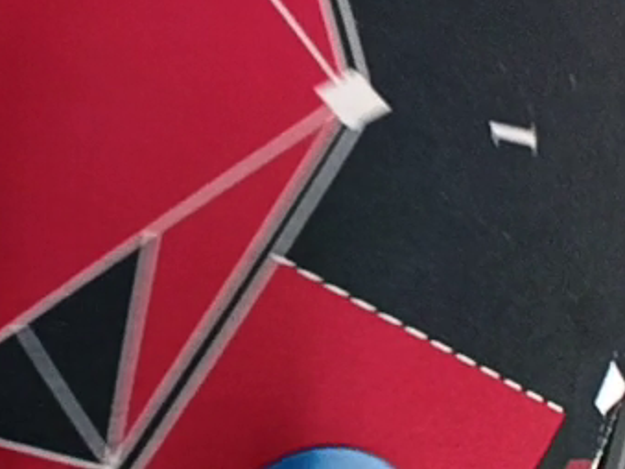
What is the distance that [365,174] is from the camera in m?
0.16

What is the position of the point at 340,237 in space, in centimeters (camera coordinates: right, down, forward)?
(0.7, 0.1, 15.4)

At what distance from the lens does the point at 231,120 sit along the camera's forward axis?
0.15m

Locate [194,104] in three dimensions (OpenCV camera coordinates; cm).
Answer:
(-2.9, -3.2, 15.3)

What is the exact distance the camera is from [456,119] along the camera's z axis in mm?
162

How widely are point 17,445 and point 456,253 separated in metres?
0.12

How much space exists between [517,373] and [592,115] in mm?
76

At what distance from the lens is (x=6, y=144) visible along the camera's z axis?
145 mm

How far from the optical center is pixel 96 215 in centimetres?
14.6

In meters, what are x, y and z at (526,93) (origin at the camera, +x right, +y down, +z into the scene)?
(0.060, -0.039, 0.166)

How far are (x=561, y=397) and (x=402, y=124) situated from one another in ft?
0.28

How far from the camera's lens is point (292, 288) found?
0.496 feet

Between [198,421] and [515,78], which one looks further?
[515,78]

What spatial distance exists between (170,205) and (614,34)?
14.1 cm

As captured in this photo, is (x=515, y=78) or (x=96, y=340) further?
(x=515, y=78)

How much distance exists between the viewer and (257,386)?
147 mm

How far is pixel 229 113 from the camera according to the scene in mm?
154

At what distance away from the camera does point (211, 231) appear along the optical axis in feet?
0.49

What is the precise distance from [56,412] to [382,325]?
3.25 inches

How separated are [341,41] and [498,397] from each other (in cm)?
10.1

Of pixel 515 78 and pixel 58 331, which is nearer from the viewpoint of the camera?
pixel 58 331
